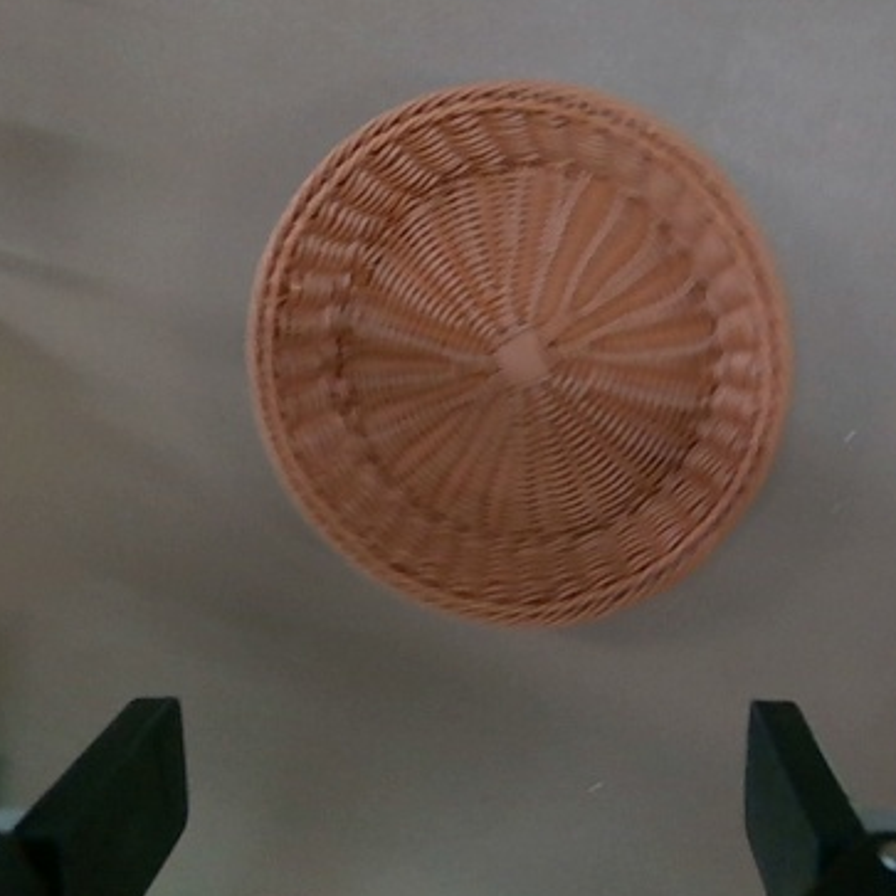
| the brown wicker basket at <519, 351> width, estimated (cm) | 29.3 |
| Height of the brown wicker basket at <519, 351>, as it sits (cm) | 5.8 |
